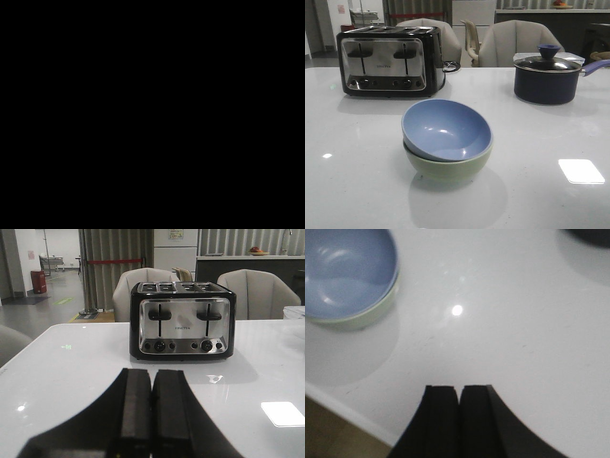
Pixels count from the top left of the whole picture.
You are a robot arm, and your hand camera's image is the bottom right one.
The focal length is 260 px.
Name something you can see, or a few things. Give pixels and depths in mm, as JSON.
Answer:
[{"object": "blue bowl", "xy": [337, 262], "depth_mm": 354}, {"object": "green bowl", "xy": [364, 318], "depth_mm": 305}]

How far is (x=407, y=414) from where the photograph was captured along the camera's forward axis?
296 millimetres

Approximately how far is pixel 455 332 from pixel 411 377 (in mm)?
80

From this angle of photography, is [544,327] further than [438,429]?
Yes

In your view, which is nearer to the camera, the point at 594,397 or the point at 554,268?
the point at 594,397

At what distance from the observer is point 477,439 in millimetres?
84

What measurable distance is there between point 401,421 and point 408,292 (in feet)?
0.57

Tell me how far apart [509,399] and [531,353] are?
68 millimetres

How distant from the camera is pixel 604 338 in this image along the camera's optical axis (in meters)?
0.35

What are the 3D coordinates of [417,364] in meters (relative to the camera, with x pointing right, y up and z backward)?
(-0.049, -0.025, -0.322)

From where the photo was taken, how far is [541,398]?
0.31 metres

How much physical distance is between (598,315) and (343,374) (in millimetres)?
340

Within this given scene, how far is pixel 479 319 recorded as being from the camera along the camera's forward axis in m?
0.35

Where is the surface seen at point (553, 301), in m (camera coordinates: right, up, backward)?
(0.136, 0.059, -0.374)

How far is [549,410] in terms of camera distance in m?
0.31

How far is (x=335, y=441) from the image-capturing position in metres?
0.96

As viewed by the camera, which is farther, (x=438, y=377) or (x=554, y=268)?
(x=554, y=268)

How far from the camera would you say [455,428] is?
8.6 cm
